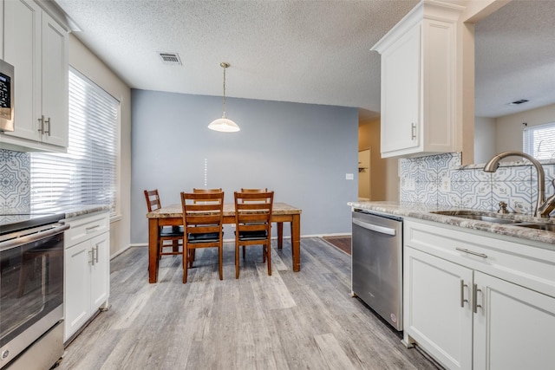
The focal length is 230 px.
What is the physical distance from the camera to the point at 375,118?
567cm

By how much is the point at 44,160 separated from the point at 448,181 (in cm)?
348

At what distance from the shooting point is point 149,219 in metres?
2.44

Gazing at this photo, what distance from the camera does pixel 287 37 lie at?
2365 mm

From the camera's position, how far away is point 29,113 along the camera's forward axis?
1495 millimetres

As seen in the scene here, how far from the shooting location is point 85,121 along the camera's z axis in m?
2.68

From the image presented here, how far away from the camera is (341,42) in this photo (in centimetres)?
245

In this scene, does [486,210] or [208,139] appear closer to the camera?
[486,210]

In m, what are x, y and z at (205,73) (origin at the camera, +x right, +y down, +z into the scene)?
(-0.98, -1.53, 3.14)

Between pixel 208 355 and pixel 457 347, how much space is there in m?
1.39

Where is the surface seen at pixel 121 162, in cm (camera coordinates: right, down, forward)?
(-235, -34, 346)

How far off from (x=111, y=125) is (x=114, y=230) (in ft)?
4.91

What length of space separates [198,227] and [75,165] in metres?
1.51

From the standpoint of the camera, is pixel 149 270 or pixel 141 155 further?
pixel 141 155

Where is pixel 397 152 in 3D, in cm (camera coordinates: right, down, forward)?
(104, -29, 200)

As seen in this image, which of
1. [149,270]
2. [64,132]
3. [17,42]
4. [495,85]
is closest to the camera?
[17,42]

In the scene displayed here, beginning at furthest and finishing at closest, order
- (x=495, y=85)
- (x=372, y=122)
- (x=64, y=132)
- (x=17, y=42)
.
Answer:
(x=372, y=122), (x=495, y=85), (x=64, y=132), (x=17, y=42)

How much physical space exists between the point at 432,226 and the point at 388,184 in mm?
4662

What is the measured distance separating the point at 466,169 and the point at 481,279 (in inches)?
38.3

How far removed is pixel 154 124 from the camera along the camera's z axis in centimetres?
380

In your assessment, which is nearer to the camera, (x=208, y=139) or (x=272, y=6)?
(x=272, y=6)

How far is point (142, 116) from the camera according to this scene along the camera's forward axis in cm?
377

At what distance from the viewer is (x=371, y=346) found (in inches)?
59.2
